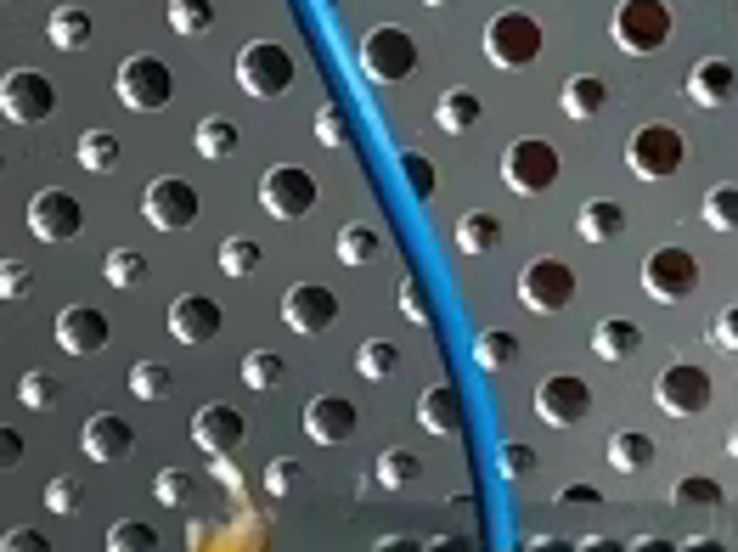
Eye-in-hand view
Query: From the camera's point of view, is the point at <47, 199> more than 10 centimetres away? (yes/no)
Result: yes
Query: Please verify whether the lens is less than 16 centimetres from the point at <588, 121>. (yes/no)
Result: no
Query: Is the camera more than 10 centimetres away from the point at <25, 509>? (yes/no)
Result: yes
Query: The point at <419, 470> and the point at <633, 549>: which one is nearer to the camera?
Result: the point at <633, 549>
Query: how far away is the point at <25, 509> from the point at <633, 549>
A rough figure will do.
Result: 20 centimetres
